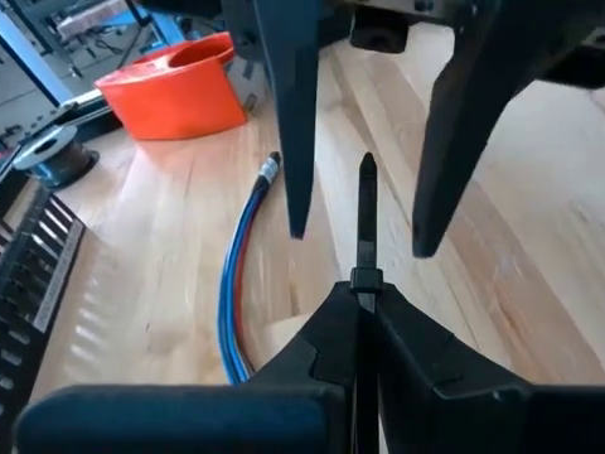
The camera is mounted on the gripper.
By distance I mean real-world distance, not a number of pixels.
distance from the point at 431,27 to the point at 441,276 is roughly 0.295 m
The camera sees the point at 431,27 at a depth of 0.385 m.
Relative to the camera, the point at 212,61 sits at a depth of 0.347 m.
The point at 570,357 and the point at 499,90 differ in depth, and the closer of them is the point at 499,90.
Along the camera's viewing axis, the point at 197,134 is 0.394 m out.
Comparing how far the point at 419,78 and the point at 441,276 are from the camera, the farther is the point at 419,78.
